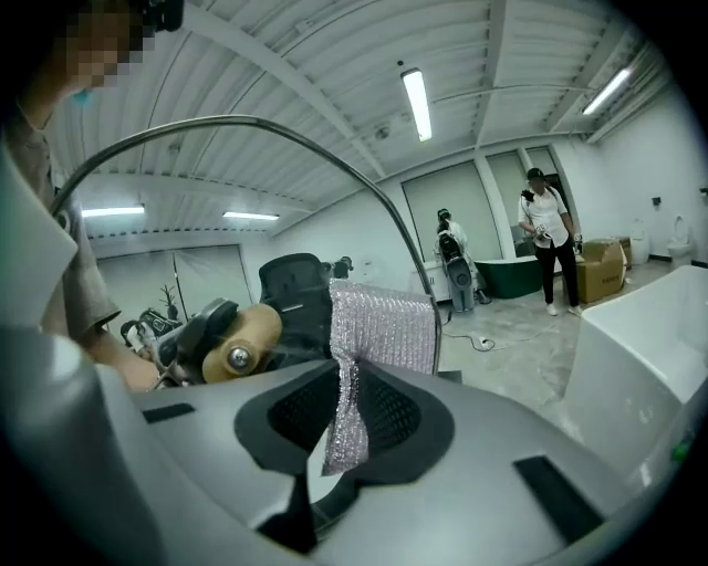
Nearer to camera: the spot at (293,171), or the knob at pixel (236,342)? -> The knob at pixel (236,342)
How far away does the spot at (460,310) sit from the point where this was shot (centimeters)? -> 224.8 cm
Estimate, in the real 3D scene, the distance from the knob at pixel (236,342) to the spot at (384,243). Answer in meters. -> 3.532 m
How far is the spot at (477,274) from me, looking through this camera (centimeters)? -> 245.0 cm
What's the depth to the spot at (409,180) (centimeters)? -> 306.3 cm
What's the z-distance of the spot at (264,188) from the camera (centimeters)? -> 261.7 cm
